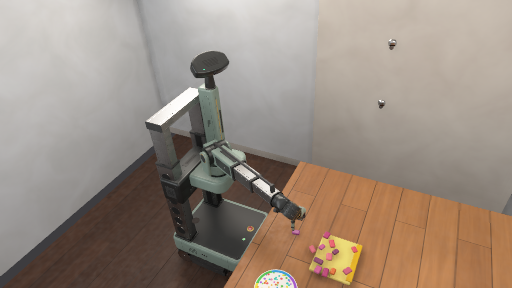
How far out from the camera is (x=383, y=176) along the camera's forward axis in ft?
9.812

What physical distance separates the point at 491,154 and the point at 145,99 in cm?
301.0

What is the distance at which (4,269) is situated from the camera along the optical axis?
8.585 feet

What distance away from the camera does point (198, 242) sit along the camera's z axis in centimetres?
242.5

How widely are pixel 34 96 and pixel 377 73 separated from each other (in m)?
2.458

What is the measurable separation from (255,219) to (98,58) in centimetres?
185.5

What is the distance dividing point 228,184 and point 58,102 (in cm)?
156.5

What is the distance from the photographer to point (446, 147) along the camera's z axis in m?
2.590

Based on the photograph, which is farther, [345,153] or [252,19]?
[345,153]

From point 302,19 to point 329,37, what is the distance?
239 millimetres

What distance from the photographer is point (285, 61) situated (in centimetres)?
281.8

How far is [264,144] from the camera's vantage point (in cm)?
344.2

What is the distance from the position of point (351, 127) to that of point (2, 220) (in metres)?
2.698

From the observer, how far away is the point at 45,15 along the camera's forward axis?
2.462m

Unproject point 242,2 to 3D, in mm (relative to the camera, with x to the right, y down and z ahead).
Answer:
(-103, -1084, 2699)

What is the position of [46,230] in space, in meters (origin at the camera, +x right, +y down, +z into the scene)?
(-1.702, 0.703, 2.863)

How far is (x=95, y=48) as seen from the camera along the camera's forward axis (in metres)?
2.887

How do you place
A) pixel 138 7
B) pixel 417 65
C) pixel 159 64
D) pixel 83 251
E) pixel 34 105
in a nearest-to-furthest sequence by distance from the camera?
pixel 417 65 → pixel 34 105 → pixel 83 251 → pixel 138 7 → pixel 159 64

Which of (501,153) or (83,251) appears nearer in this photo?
(501,153)

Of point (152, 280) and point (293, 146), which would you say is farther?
point (293, 146)

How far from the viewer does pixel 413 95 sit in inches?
97.79

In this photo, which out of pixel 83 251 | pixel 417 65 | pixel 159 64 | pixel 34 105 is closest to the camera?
pixel 417 65

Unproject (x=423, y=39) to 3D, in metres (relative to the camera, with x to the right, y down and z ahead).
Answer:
(1.070, -0.668, 2.251)
